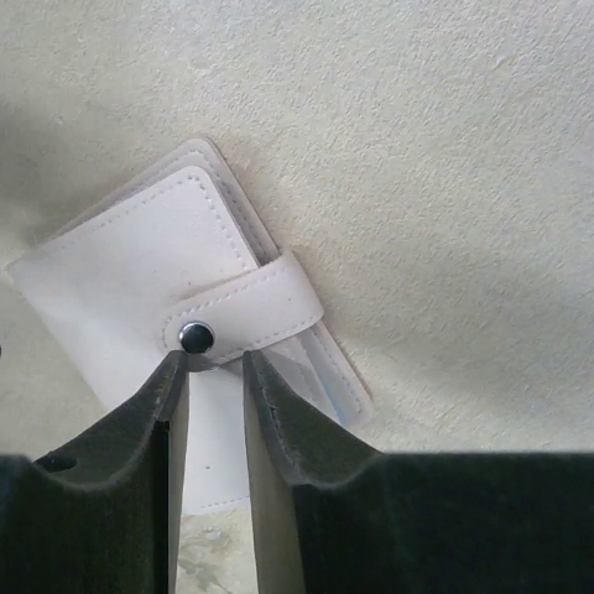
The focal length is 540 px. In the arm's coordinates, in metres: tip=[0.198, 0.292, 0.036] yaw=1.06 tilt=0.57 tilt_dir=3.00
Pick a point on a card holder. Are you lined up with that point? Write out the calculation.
Card holder: pixel (165, 265)
Going straight down, the gripper lands at: (220, 350)
Gap right in the picture ~ -0.016 m
Gap up in the picture ~ 0.024 m
Picture right, in the arm's axes = (cos(yaw), sin(yaw)) = (cos(1.06), sin(1.06)) = (0.489, 0.872)
Picture up, in the arm's axes = (-sin(yaw), cos(yaw)) = (-0.872, 0.489)
Move = gap right * picture right + gap up * picture up = -0.016 * (0.489, 0.872) + 0.024 * (-0.872, 0.489) = (-0.029, -0.002) m
Goal = tip + move = (0.198, 0.292) + (-0.029, -0.002) = (0.169, 0.290) m
Distance to move = sqrt((-0.029)**2 + (-0.002)**2) = 0.029 m
Lined up (within 0.02 m)? 0.029 >= 0.02, so no
